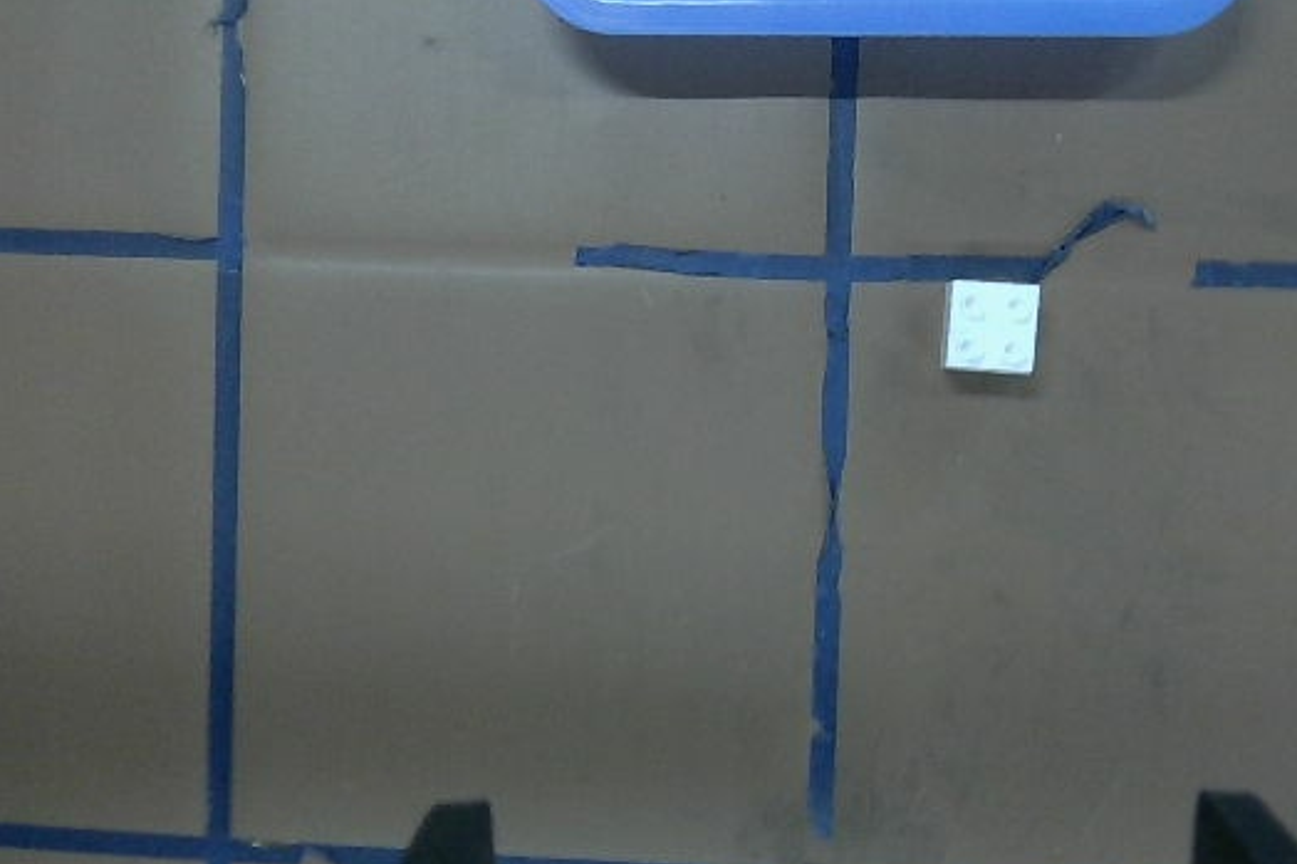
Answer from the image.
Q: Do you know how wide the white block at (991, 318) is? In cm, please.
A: 3 centimetres.
